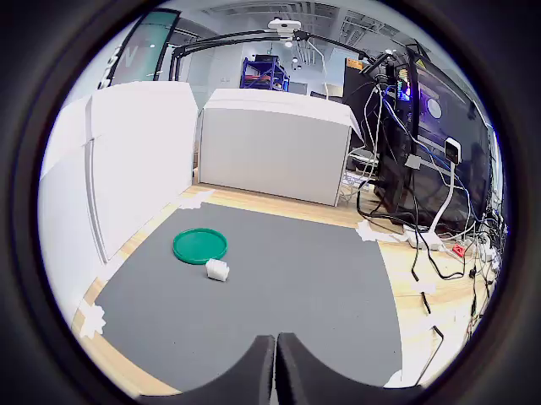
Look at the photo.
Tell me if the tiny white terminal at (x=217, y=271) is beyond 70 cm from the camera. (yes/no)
No.
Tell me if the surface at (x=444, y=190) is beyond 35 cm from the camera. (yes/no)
Yes.
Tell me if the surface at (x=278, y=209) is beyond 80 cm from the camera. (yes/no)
No.
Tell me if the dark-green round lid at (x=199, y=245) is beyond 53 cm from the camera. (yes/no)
No.
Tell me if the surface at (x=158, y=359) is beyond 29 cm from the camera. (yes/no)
No.
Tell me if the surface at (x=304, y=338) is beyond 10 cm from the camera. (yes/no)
Yes.
